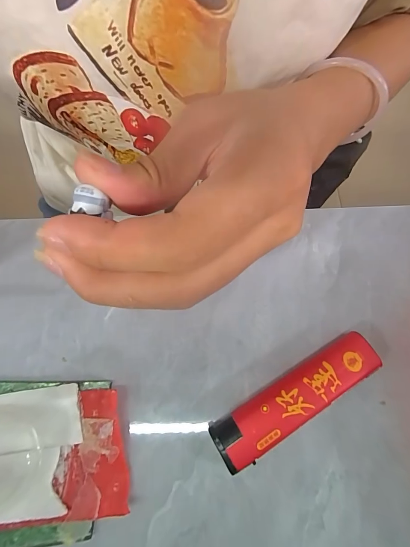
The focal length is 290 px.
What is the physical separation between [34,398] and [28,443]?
1.7 centimetres

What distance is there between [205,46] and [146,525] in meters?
0.225

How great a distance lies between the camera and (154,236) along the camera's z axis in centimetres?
7.6

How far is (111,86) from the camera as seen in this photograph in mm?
171

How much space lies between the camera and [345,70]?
16.8 cm

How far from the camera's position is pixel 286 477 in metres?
0.118

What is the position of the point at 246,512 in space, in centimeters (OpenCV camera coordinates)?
(1.6, 9.5, 11.4)

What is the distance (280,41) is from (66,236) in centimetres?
16.0

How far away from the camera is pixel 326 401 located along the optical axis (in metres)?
0.117

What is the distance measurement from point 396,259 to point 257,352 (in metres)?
0.088

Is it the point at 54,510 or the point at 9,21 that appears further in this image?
the point at 9,21

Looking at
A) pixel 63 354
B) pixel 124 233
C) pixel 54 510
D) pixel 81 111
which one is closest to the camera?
pixel 124 233

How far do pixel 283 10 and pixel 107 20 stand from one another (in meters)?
0.091

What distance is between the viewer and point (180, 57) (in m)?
0.157

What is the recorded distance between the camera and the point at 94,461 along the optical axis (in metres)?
0.117

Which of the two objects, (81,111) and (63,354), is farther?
(81,111)

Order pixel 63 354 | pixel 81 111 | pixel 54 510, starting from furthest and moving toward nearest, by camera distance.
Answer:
pixel 81 111
pixel 63 354
pixel 54 510

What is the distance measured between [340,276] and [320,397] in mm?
60

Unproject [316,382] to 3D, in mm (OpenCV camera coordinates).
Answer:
(46, 46, 119)

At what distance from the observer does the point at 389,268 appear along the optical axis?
147 millimetres

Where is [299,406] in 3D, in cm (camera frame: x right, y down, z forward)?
(3.9, 5.4, 11.6)

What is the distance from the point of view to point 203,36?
0.149 meters
